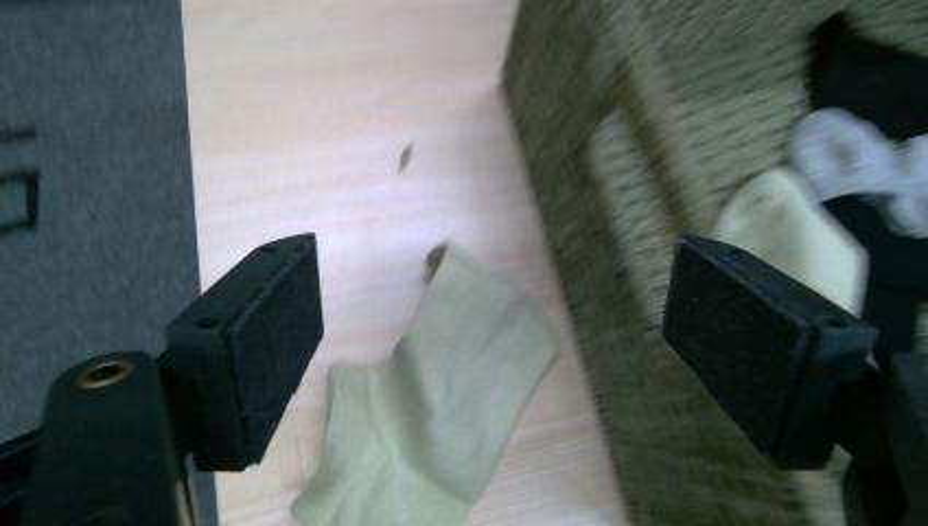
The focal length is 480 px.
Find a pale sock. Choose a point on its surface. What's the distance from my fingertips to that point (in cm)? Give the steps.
Where the fingertips would meet: pixel (506, 271), depth ≈ 11.2 cm
Pale sock: pixel (427, 408), depth ≈ 21.8 cm
Ahead = object depth - fingertip depth = 21.8 - 11.2 = 10.6 cm
Right of the fingertips ≈ -2.7 cm
Down from the fingertips ≈ 6.5 cm
Straight-line distance = √(ahead² + right² + down²) = √(10.6² + (-2.7)² + 6.5²) = 12.7 cm
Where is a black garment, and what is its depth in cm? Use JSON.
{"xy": [867, 77], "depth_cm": 30.3}
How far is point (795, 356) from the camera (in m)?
0.069
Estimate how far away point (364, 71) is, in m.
0.282
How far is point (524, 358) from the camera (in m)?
0.238
